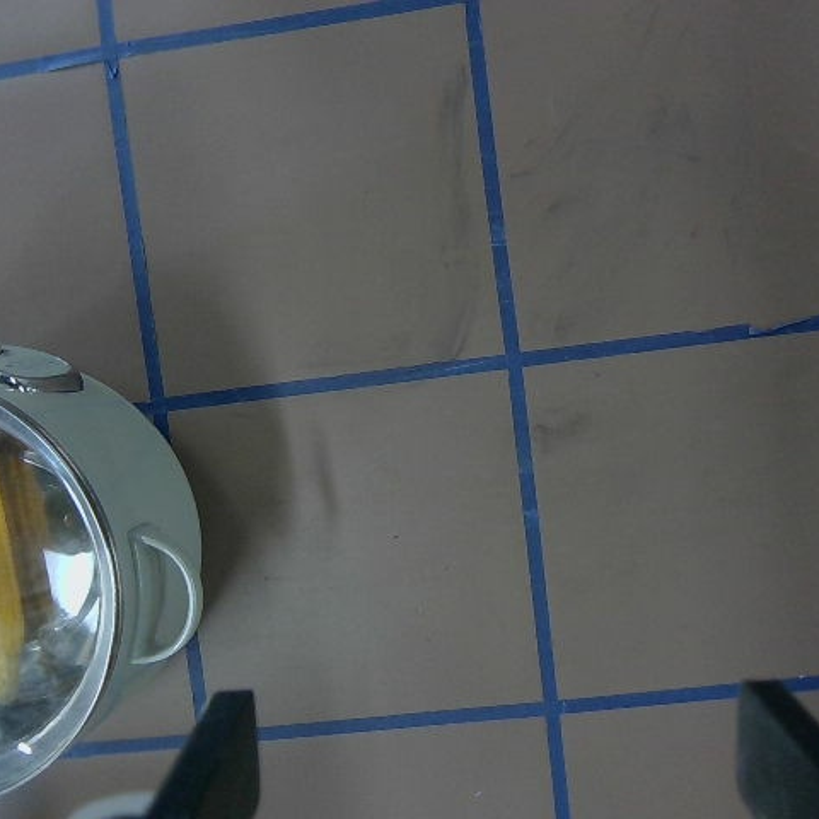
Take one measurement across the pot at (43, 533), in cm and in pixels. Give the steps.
True span ≈ 23.2 cm
Edge pixels: (41, 354), (41, 770)
Apparent span = 770 - 354 = 416 px
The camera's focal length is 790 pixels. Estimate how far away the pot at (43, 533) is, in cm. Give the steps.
Depth = focal length · true span / apparent span = 790 · 23.2 / 416 = 44.1 cm
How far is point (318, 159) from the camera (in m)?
0.52
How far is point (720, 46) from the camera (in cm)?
50.0
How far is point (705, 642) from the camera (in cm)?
52.9
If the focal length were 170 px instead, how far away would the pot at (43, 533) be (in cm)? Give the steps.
Depth = focal length · true span / apparent span = 170 · 23.2 / 416 = 9.5 cm
